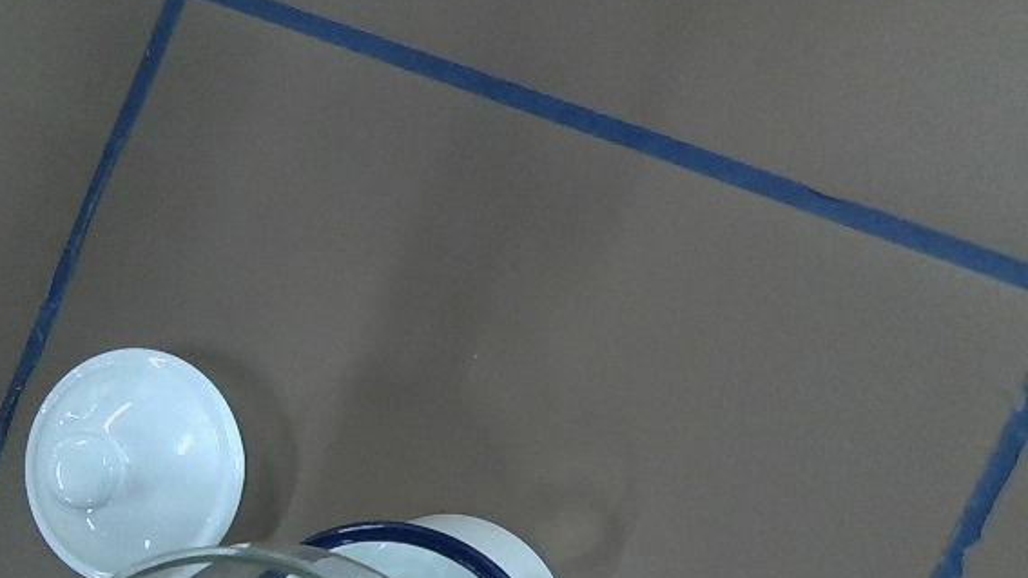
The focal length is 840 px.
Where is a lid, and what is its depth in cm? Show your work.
Location: (135, 464)
Endpoints: (27, 492), (234, 423)
Size in the image = √((234 − 27)² + (492 − 423)²) = 218 px
Actual size ≈ 10.0 cm
Depth = focal length × actual size ÷ size in the image = 840 × 10.0 ÷ 218 = 38.5 cm
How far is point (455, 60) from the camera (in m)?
0.359
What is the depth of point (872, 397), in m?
0.319
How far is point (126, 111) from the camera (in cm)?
39.4
